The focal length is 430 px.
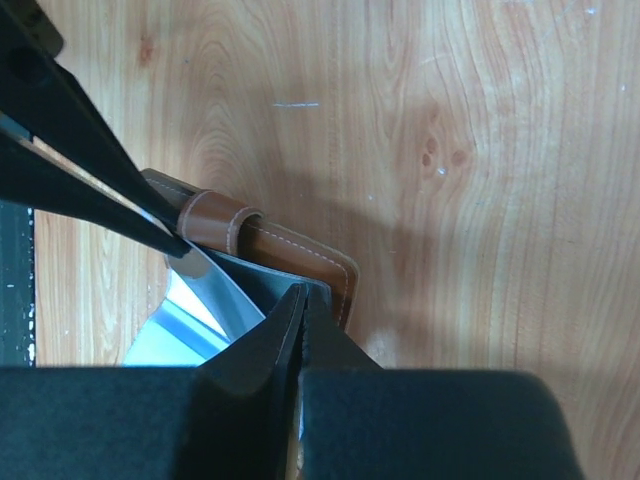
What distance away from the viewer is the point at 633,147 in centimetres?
12.3

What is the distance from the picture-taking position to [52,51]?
0.15 meters

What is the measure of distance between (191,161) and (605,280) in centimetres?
17.9

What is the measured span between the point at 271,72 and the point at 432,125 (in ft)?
0.25

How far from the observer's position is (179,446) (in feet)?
0.10

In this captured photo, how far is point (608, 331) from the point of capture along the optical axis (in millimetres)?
127

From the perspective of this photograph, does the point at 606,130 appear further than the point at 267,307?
No

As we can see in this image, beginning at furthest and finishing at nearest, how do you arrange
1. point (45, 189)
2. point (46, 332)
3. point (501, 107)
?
point (46, 332), point (501, 107), point (45, 189)

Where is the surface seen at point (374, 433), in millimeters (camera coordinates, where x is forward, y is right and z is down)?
(30, 4, 14)

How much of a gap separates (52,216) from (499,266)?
0.27 m

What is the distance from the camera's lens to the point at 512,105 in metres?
0.14

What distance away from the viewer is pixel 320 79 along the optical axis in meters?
0.17

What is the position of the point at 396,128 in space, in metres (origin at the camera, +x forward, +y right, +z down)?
(0.159, 0.028, -0.041)

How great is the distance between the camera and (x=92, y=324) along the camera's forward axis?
259mm

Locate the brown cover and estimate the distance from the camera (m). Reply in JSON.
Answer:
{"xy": [301, 251], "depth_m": 0.146}

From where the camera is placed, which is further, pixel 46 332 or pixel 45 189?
pixel 46 332

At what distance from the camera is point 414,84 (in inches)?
6.10
